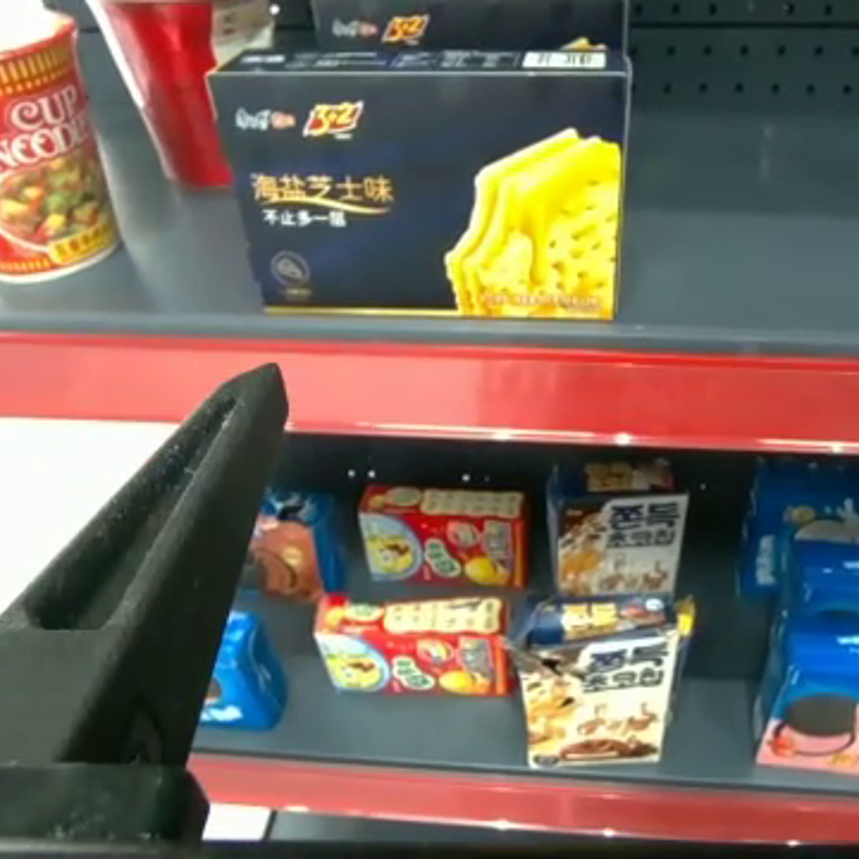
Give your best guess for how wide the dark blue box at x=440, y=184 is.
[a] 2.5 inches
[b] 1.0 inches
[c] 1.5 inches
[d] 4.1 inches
d
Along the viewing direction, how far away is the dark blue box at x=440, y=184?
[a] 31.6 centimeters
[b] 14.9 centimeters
a
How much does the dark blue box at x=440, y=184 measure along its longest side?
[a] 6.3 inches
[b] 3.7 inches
a
